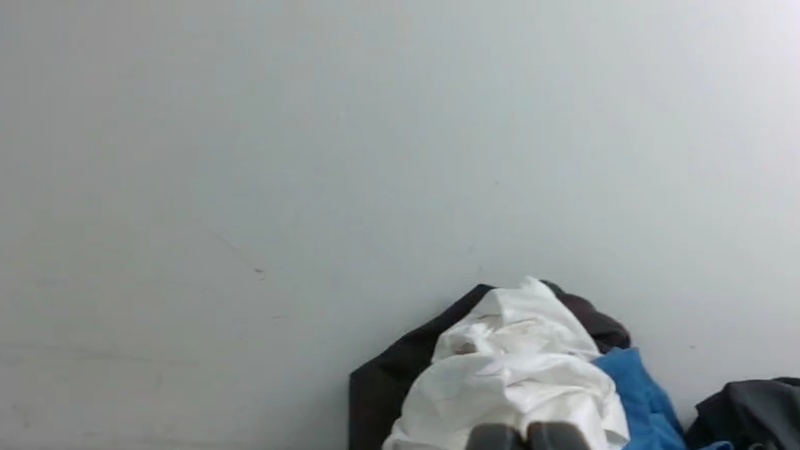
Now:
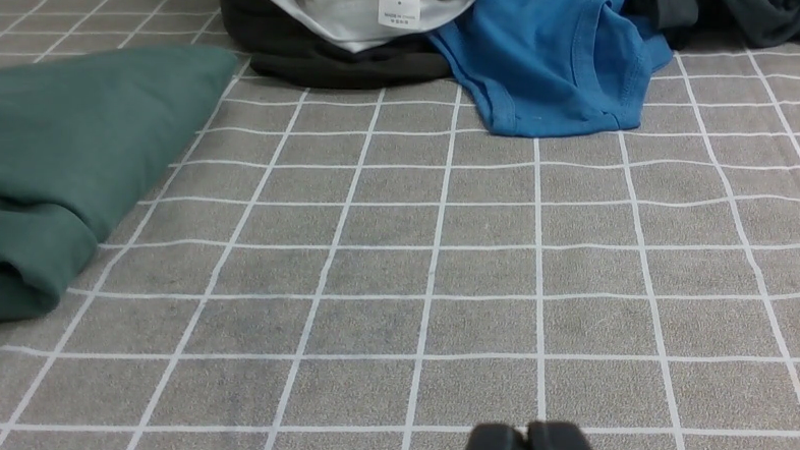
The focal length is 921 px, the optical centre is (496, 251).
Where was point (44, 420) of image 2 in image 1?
out of view
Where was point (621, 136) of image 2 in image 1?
out of view
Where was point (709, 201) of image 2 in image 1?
out of view
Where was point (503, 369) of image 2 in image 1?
out of view
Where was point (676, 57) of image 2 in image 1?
out of view
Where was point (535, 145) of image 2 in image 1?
out of view
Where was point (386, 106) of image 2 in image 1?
out of view
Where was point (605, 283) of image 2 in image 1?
out of view
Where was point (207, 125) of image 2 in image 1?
out of view
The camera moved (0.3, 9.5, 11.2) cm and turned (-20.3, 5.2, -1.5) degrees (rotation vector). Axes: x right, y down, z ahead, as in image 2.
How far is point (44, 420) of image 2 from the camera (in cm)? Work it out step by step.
Match in image 1: out of view, so can't triangulate
Depth ≈ 33.5 cm
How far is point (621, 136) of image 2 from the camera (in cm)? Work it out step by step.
Match in image 1: out of view, so can't triangulate
Depth ≈ 51.2 cm
